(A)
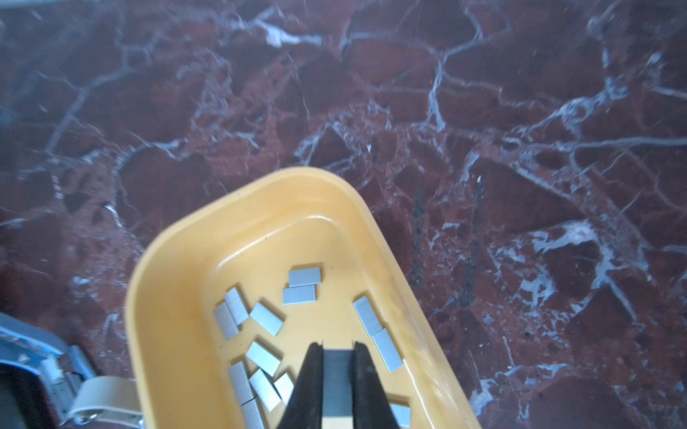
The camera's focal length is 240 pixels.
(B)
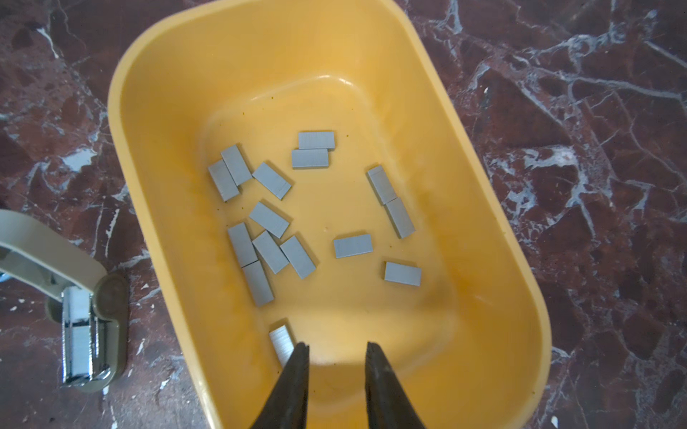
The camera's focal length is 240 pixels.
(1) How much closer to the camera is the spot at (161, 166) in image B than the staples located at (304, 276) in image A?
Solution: 6.9 cm
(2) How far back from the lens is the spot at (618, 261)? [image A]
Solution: 19.4 cm
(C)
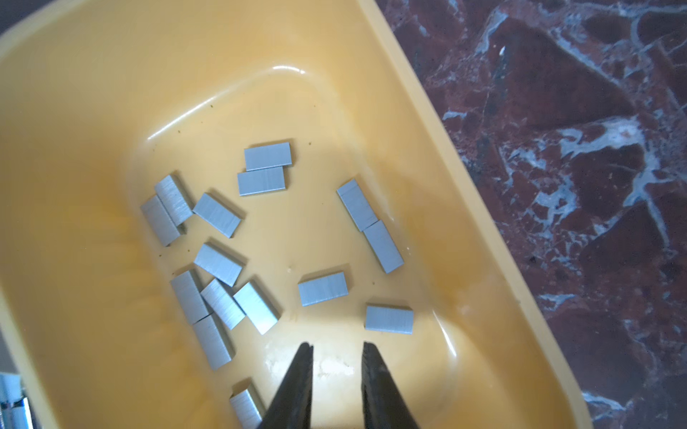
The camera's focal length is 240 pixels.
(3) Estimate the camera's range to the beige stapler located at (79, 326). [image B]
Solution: 14.5 cm
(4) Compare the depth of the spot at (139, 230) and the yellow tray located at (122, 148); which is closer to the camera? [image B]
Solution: The yellow tray located at (122, 148)
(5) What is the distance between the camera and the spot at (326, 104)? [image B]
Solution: 19.3 cm
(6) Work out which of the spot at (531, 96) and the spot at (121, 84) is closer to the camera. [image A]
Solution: The spot at (531, 96)
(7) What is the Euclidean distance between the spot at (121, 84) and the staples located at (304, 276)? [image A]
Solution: 29.8 cm
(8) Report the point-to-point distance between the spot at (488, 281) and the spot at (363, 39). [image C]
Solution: 10.0 cm
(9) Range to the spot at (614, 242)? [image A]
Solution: 19.7 cm
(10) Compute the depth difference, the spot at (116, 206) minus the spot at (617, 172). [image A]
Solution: 3.4 cm
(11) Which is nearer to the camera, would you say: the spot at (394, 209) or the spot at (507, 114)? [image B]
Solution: The spot at (394, 209)
